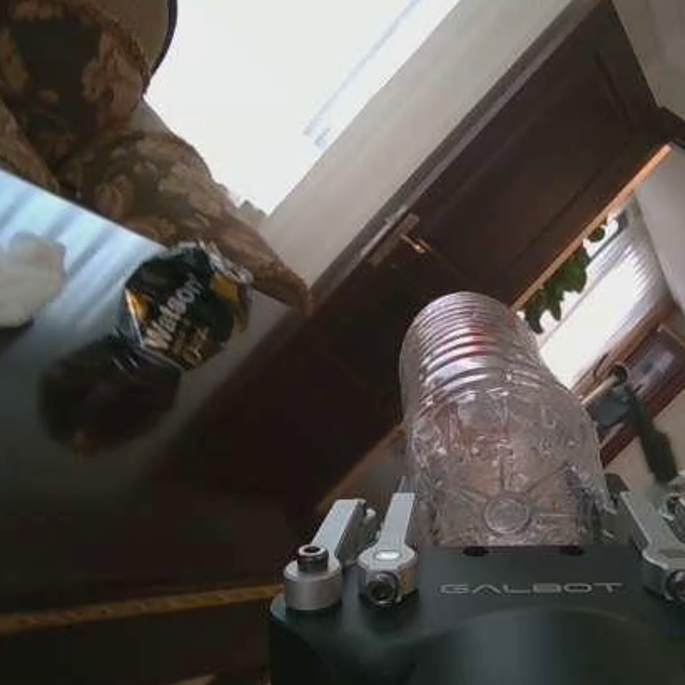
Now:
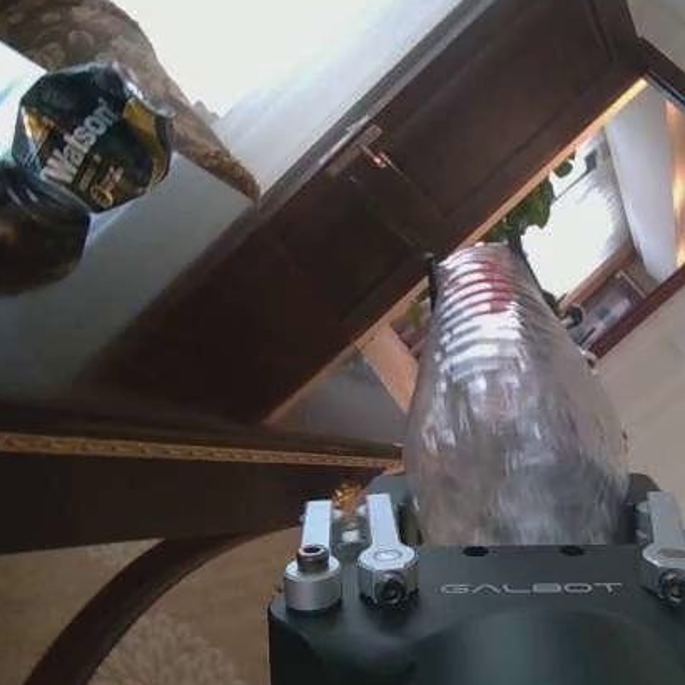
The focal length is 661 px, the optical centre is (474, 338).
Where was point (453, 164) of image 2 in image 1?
[489, 242]
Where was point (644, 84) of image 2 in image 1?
[668, 149]
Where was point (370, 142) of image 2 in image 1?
[408, 230]
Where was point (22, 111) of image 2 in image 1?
[126, 292]
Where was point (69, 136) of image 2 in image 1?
[163, 306]
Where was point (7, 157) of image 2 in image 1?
[113, 332]
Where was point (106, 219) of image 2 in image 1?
[193, 372]
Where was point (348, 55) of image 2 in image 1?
[383, 151]
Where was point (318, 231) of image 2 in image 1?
[363, 317]
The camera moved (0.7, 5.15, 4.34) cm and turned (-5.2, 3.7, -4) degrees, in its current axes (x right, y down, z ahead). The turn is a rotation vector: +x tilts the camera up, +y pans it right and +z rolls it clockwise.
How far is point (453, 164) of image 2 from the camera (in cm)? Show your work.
Same point in image 1: (489, 242)
Lens distortion: small
With the camera's turn undone = (489, 242) rotated by (5.2, -3.7, 4) degrees = (455, 180)
Parallax in y = 180 − 164 = 16 px
Pixels from centre = 180 − 338 = -158 px
Depth = (focal length × move down − pixels from centre × move ahead) / parallax = (661 × 5.15 − (-158) × 4.34) / 16 = (3404.15 − (-685.72)) / 16 = 4089.87 / 16 = 255.6 cm
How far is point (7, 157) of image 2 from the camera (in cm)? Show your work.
Same point in image 1: (113, 332)
Lens distortion: small
With the camera's turn undone = (113, 332) rotated by (5.2, -3.7, 4) degrees = (56, 242)
Parallax in y = 242 − 157 = 85 px
Pixels from centre = 242 − 338 = -96 px
Depth = (focal length × move down − pixels from centre × move ahead) / parallax = (661 × 5.15 − (-96) × 4.34) / 85 = (3404.15 − (-416.64)) / 85 = 3820.79 / 85 = 45.0 cm
